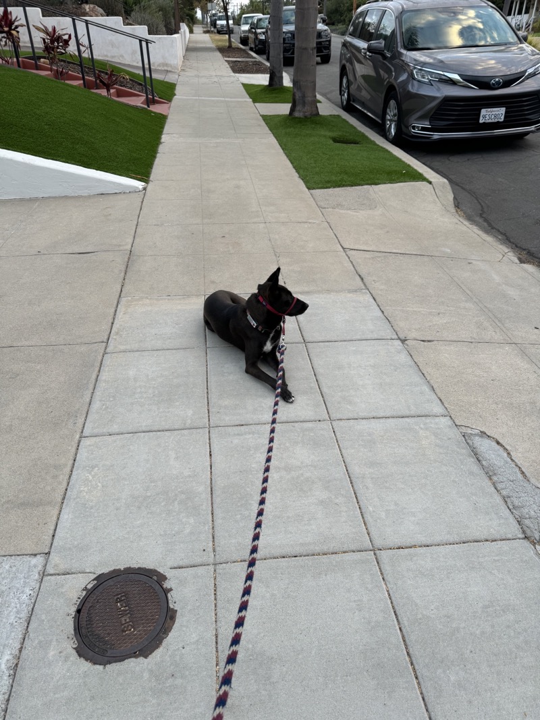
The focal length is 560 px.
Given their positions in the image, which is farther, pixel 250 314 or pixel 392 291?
pixel 392 291

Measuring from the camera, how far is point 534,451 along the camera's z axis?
354 cm

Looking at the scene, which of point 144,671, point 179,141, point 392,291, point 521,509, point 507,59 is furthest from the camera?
point 179,141

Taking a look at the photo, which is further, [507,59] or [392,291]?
[507,59]

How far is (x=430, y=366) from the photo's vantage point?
4410mm

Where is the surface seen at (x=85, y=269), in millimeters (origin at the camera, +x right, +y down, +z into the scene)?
(-1969, -965, 5934)

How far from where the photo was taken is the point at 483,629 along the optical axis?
248cm

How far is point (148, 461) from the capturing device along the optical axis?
3412mm

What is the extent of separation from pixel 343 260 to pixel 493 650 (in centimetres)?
455

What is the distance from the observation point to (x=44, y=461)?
342cm

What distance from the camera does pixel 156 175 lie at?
359 inches

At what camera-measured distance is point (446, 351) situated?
461 cm

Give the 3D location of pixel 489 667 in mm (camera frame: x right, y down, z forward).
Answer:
(921, 1292, 2340)

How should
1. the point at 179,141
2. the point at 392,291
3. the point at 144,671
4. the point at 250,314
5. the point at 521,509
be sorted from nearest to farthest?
the point at 144,671
the point at 521,509
the point at 250,314
the point at 392,291
the point at 179,141

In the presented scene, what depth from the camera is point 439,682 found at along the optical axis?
229 cm

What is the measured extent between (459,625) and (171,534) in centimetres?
146

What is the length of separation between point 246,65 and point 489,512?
27951mm

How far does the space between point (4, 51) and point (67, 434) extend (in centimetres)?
1464

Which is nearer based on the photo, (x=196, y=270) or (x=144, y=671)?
(x=144, y=671)

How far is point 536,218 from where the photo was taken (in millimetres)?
7430

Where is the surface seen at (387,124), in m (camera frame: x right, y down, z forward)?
(2.33, -4.67, 11.02)

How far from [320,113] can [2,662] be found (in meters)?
14.2

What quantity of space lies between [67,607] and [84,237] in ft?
16.6
